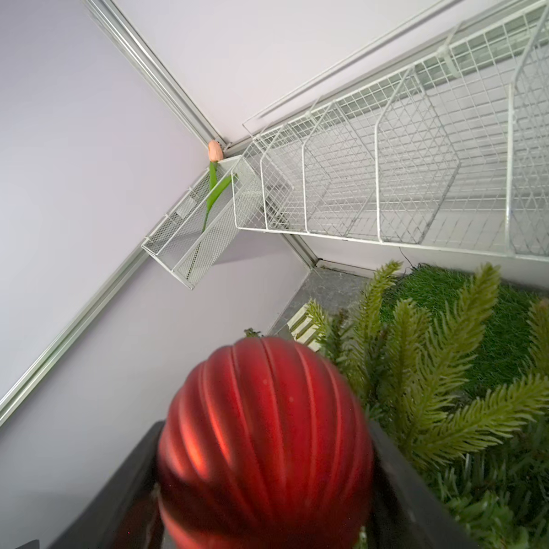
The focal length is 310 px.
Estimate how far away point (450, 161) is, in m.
0.375
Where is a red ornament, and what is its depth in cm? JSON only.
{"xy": [265, 452], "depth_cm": 6.3}
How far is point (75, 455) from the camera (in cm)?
68.9
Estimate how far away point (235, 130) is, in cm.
66.1
